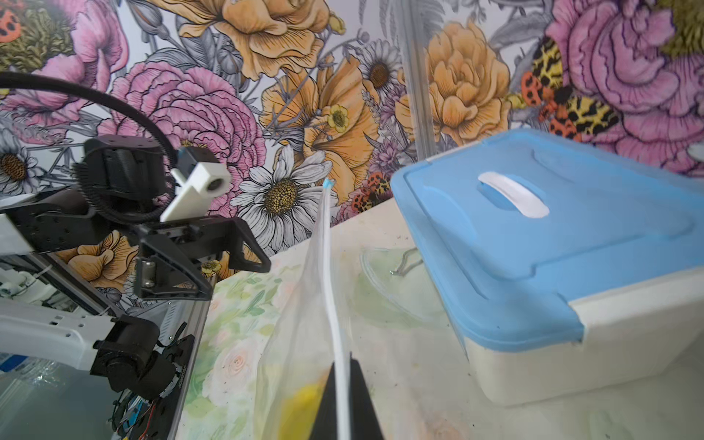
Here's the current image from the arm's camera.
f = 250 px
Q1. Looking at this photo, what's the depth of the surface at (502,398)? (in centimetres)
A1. Roughly 27.4 centimetres from the viewpoint.

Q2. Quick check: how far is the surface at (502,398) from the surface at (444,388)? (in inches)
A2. Around 2.7 inches, point to point.

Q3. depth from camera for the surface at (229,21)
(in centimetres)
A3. That's 50.4 centimetres.

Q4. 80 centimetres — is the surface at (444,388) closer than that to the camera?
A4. yes

